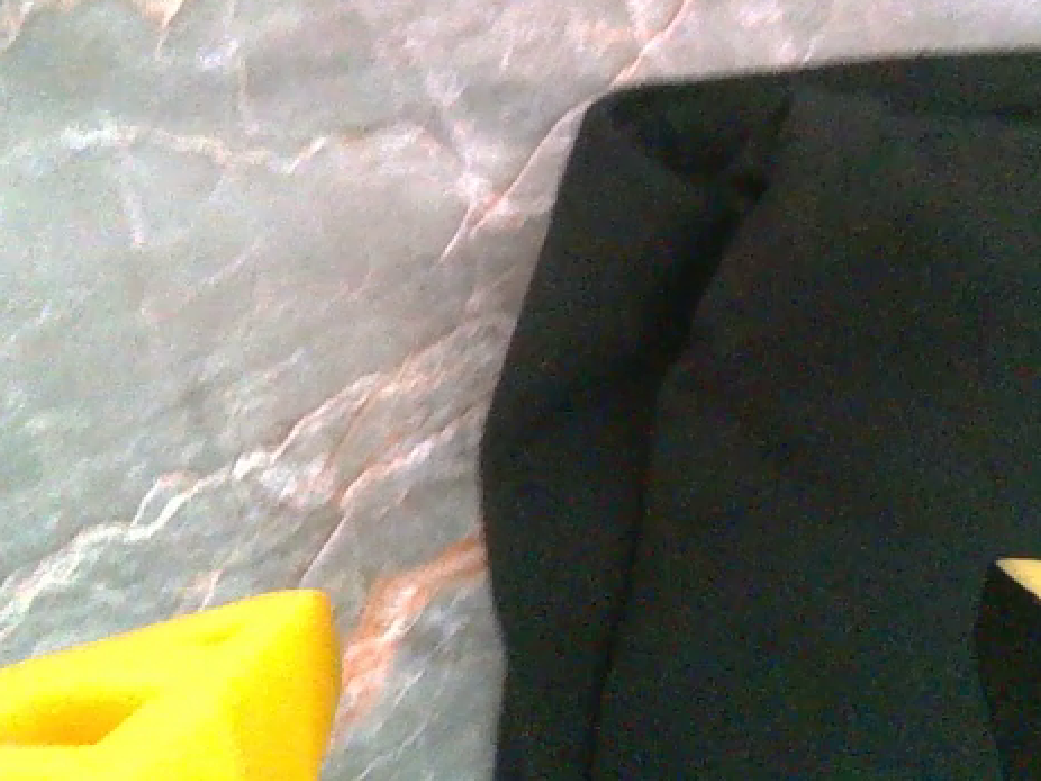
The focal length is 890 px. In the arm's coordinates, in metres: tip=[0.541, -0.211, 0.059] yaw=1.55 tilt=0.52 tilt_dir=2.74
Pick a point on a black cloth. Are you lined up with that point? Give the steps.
Black cloth: pixel (882, 327)
Where the gripper would land: (608, 534)
Offset right in the picture ≈ 0.039 m
Offset up in the picture ≈ 0.029 m
Picture right, in the arm's axes = (cos(yaw), sin(yaw)) = (cos(1.55), sin(1.55)) = (0.021, 1.000)
Picture up, in the arm's axes = (-sin(yaw), cos(yaw)) = (-1.000, 0.021)
Move = offset right · picture right + offset up · picture up = 0.039 · (0.021, 1.000) + 0.029 · (-1.000, 0.021) = (-0.028, 0.040) m
Goal = tip + move = (0.541, -0.211) + (-0.028, 0.040) = (0.513, -0.171) m
Length of the move = √((-0.028)² + 0.040²) = 0.049 m
Lined up (within 0.02 m)? 0.049 ≥ 0.02, so no
